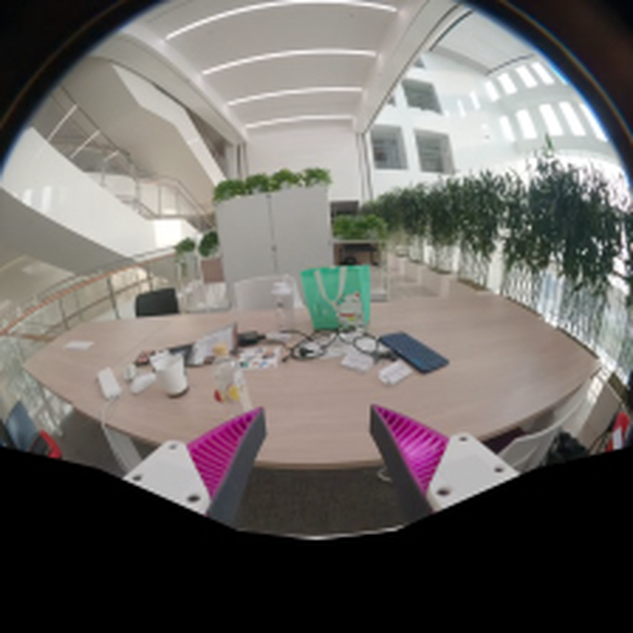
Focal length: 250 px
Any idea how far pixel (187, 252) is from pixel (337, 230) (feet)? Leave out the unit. 7.6
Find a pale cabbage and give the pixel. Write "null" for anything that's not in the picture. null
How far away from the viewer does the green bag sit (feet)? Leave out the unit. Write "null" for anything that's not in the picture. 3.2
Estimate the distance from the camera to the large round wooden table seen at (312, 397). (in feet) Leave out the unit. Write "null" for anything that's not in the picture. 2.1
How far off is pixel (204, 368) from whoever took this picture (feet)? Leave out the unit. 2.6
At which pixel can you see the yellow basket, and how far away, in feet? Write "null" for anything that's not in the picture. null
